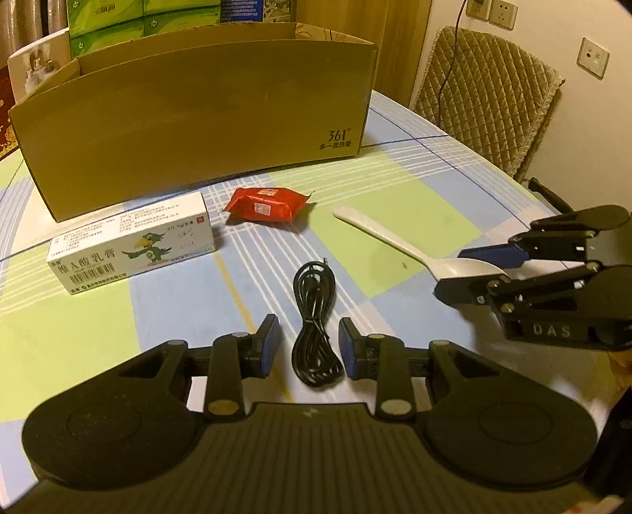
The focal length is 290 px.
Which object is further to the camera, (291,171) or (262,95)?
(291,171)

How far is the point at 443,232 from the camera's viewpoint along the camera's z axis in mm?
249

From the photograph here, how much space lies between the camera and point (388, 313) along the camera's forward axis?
7.41 inches

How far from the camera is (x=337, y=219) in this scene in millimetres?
249

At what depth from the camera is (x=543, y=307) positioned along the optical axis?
0.111m

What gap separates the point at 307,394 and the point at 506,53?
0.904m

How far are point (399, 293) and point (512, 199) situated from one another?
9.40 inches

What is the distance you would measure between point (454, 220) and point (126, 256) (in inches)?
11.18

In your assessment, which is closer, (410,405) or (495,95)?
(410,405)

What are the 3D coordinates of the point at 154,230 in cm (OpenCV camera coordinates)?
(-10.3, -1.4, 17.6)

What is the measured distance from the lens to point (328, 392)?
0.148 metres

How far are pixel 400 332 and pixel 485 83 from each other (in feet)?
2.693

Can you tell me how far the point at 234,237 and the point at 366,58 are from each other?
20.4 cm

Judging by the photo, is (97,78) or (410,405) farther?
(97,78)

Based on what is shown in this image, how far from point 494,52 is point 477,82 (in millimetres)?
115

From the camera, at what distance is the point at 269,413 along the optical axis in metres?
0.059

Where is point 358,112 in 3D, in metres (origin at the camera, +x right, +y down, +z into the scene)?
(0.049, -0.143, 0.277)

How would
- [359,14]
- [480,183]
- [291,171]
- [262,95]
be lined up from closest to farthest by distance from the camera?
1. [262,95]
2. [291,171]
3. [480,183]
4. [359,14]

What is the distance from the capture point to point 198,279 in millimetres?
195

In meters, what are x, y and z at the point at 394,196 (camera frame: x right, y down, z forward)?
(0.082, -0.055, 0.280)

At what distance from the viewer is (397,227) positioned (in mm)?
247

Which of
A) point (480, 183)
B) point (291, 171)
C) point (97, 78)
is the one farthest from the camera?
point (480, 183)

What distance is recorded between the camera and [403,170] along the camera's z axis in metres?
0.315
